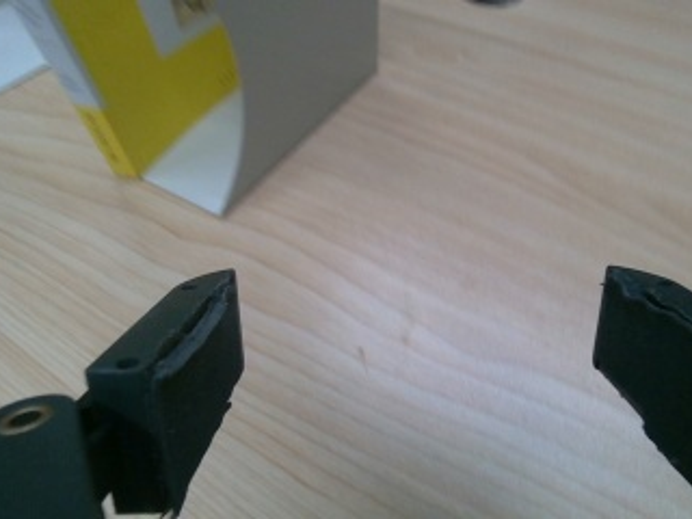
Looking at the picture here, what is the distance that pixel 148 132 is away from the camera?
0.23 meters

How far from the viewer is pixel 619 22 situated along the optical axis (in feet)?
1.01

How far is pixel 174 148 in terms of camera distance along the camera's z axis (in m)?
0.24

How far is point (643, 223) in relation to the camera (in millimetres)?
207

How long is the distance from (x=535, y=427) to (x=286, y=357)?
0.299 ft

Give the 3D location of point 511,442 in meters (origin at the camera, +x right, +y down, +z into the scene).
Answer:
(0.056, 0.062, 0.155)

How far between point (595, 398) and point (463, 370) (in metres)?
0.05

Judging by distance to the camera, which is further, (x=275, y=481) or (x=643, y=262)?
(x=643, y=262)

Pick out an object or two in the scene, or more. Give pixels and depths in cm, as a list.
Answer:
- box [299, 74]: 21.8 cm
- book [152, 74]: 21.6 cm

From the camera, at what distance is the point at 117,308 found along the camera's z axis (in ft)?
0.63

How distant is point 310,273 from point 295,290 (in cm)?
1.0

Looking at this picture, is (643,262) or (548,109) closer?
(643,262)

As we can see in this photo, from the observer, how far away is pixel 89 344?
0.597 ft

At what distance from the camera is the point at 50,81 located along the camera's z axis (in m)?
0.28

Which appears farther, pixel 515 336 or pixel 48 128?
pixel 48 128

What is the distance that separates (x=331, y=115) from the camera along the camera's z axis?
0.26 m

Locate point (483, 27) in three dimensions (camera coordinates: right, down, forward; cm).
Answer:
(9.3, -15.7, 30.9)

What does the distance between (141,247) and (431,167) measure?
0.453 feet
